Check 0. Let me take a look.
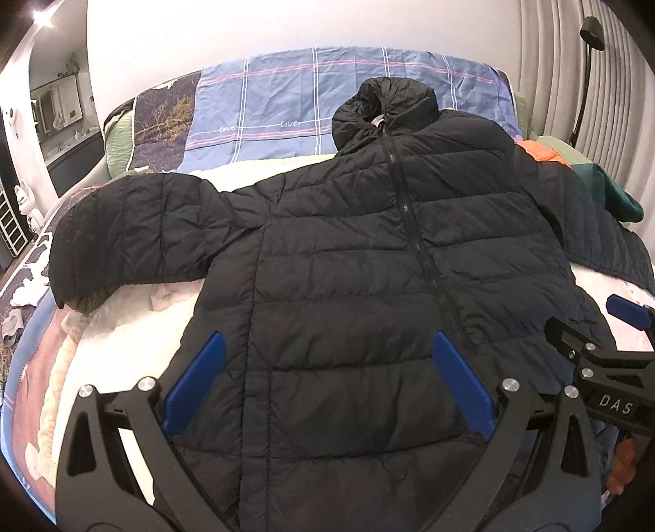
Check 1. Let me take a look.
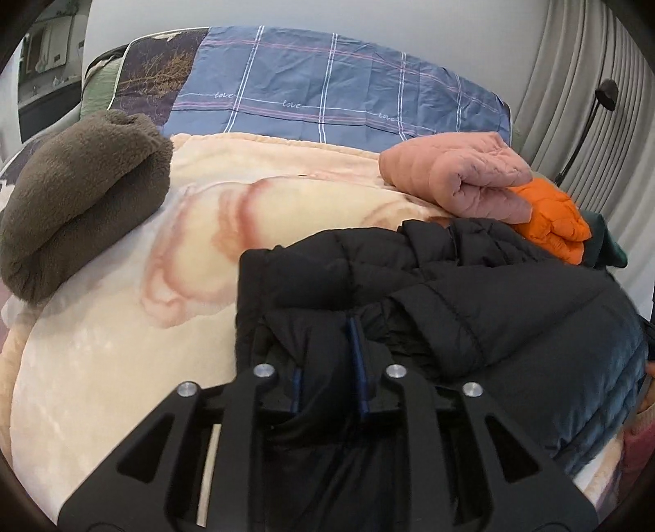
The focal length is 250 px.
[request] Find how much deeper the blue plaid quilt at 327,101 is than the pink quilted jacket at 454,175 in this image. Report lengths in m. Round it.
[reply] 0.50 metres
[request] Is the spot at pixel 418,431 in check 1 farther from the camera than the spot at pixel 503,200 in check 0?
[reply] nope
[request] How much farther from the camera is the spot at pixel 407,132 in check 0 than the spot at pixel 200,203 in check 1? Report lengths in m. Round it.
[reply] 0.08 metres
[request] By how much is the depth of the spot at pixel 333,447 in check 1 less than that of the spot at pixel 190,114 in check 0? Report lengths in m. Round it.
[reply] 0.76 metres
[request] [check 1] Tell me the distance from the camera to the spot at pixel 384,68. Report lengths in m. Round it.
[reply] 0.80 metres
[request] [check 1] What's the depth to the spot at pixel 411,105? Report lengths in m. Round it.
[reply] 0.85 metres
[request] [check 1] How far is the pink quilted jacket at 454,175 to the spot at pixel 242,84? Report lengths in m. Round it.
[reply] 0.82 metres
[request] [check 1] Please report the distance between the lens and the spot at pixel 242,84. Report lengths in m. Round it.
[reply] 0.70 metres
